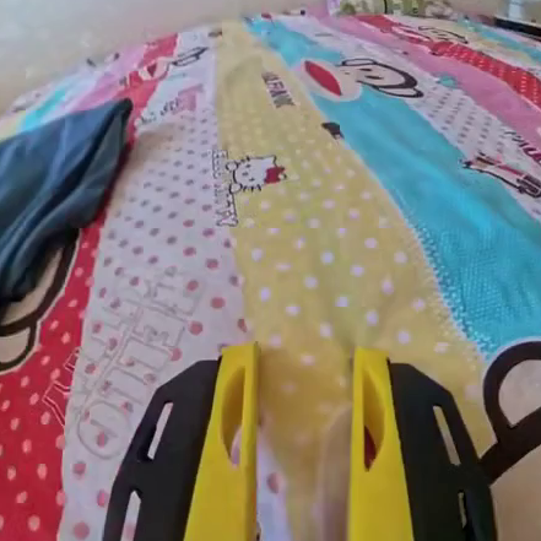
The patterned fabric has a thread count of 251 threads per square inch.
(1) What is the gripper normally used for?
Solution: Grasping and moving objects
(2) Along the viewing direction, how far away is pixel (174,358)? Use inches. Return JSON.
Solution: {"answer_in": 8.1}
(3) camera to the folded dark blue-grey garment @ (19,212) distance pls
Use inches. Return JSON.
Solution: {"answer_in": 13.8}
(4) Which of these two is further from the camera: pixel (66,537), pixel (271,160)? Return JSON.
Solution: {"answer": "pixel (271,160)"}
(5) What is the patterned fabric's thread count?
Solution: The patterned fabric's thread count is 251 threads per square inch.
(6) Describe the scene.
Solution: A gripper is held over a surface covered by a bright striped fabric with polka dots and cartoon characters. A folded piece of dark cloth lies on the left side. A pale wall is visible in the background.
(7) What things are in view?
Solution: A colorful patterned bed cover, a folded dark blue-grey cloth, a yellow and black gripper, and a few partly visible items at the far edge.
